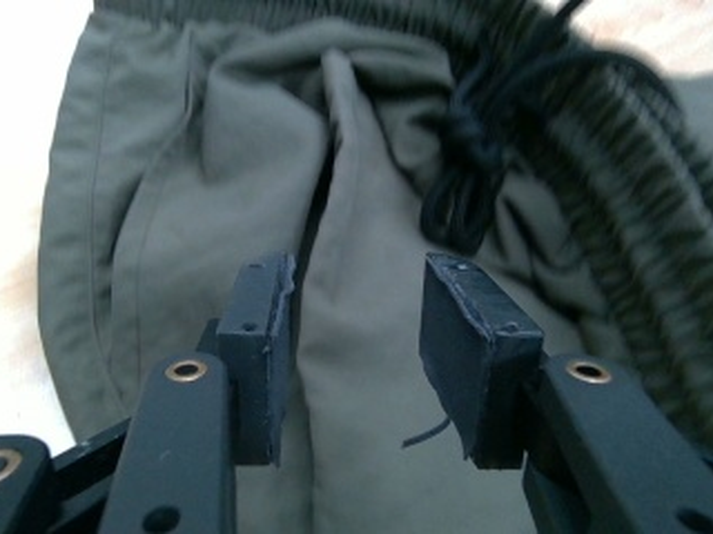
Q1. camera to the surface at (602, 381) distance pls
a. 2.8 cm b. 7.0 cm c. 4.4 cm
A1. b. 7.0 cm

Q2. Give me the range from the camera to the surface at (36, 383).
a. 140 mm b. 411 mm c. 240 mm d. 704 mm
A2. a. 140 mm

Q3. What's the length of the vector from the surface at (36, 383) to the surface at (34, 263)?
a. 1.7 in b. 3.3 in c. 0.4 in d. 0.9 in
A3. a. 1.7 in

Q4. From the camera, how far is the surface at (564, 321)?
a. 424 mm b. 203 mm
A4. b. 203 mm

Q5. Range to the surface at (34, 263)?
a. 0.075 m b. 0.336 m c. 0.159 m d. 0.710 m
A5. c. 0.159 m

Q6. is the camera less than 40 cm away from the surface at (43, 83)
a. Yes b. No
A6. a. Yes

